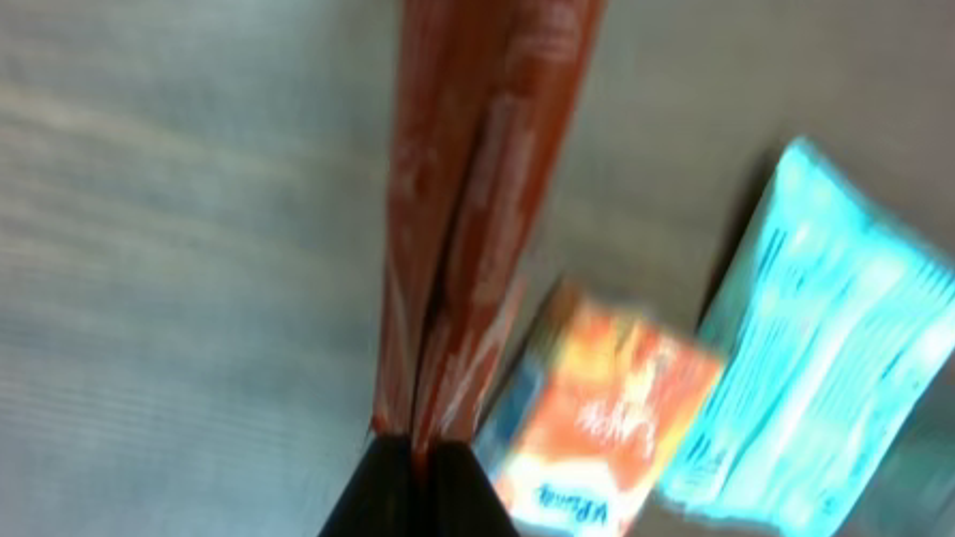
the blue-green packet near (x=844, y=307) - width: 68 millimetres
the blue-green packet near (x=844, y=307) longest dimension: 116 millimetres
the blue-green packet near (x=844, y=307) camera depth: 211 millimetres
